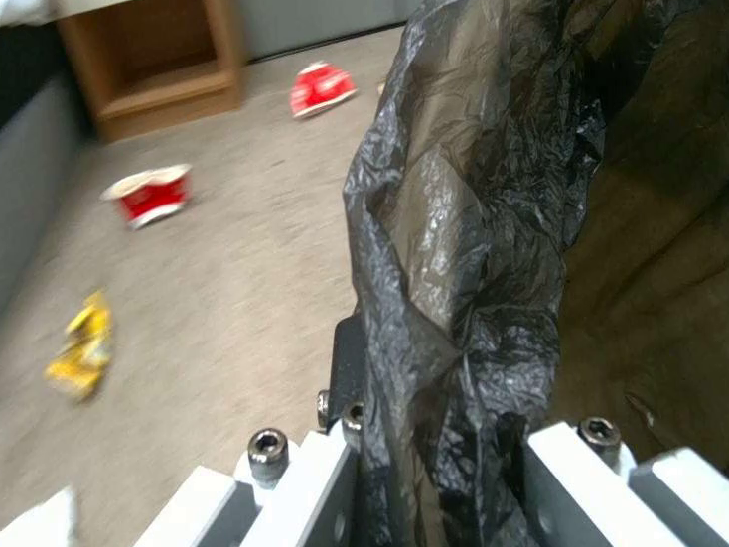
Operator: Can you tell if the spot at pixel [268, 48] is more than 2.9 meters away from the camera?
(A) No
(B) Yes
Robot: A
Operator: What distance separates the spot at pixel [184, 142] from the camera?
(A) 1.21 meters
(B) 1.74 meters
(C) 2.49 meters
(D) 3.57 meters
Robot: A
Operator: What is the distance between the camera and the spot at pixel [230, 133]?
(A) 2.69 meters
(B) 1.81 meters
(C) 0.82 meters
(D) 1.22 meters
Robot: D
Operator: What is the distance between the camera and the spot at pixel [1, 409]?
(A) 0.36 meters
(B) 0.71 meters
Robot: B
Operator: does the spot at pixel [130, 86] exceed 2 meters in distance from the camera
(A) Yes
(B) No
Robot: B
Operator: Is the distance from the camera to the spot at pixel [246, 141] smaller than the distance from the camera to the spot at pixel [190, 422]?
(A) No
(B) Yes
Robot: A
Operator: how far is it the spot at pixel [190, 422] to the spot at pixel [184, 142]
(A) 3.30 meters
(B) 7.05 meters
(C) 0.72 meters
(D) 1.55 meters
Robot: C
